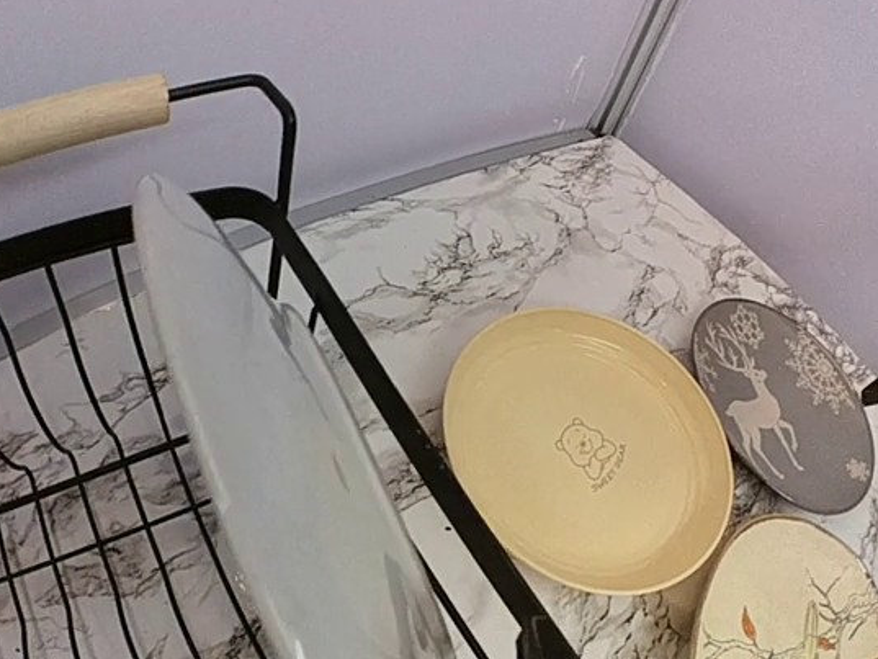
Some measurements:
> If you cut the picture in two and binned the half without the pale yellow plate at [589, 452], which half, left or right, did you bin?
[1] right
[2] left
2
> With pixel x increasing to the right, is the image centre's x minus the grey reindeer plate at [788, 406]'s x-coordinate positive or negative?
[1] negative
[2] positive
1
